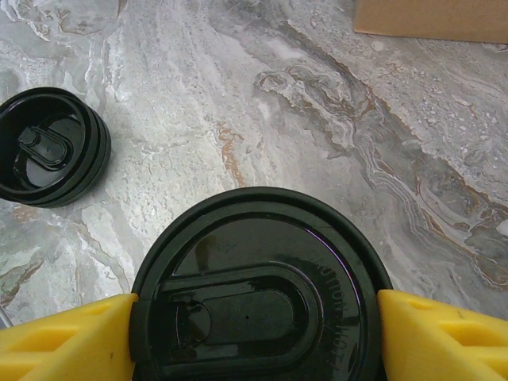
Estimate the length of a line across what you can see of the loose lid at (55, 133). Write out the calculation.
Real span ~ 9.0 cm
Endpoints: (55, 88), (55, 206)
Span in the image = 206 - 88 = 118 px
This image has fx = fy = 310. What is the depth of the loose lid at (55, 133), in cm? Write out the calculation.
Depth = focal length * real span / span in the image = 310 * 9.0 / 118 = 23.6 cm
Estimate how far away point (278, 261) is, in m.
0.096
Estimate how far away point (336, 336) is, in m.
0.087
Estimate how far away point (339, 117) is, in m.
0.251
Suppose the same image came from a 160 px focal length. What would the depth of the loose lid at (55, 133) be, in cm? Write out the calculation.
Depth = focal length * real span / span in the image = 160 * 9.0 / 118 = 12.2 cm
